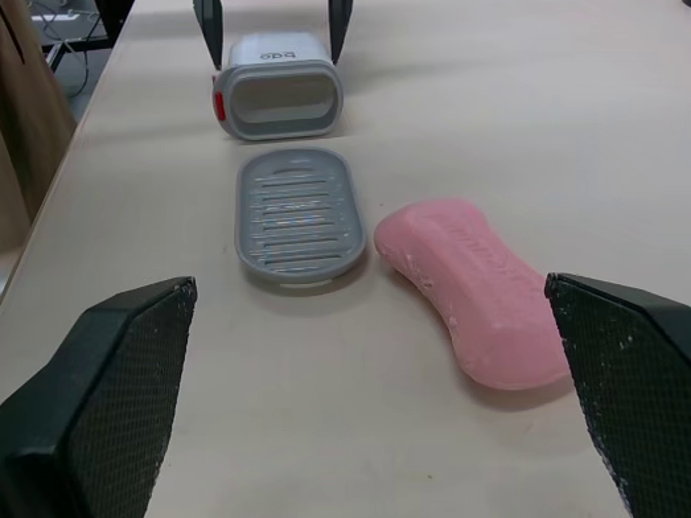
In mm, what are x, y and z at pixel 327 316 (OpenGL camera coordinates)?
(-7, -21, -192)

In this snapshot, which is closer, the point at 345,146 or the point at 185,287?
the point at 185,287

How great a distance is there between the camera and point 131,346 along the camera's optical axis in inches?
2.72

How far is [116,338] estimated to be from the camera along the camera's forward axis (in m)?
0.067

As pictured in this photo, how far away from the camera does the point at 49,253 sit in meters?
0.220

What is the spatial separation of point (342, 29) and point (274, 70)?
76 mm

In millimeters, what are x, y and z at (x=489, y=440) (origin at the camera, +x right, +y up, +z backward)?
(41, -52, -149)

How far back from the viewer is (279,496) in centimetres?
13.0

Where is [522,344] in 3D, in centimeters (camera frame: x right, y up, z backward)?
(4.9, -2.4, -14.6)

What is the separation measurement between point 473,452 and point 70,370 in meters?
0.116

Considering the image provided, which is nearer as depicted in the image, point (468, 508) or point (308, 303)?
point (468, 508)

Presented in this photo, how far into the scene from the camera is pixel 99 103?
342mm

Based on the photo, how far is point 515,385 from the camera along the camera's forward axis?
15.0 cm

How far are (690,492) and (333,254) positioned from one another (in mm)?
147

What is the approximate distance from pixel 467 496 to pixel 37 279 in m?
0.184

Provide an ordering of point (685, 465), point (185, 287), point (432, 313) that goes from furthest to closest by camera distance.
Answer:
point (432, 313), point (185, 287), point (685, 465)

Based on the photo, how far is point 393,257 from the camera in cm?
19.5

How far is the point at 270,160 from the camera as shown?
0.260 m

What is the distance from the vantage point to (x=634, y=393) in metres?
0.076

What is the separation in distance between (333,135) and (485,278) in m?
0.158

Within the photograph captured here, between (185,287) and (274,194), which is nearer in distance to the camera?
(185,287)

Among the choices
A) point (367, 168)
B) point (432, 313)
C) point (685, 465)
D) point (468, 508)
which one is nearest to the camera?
point (685, 465)
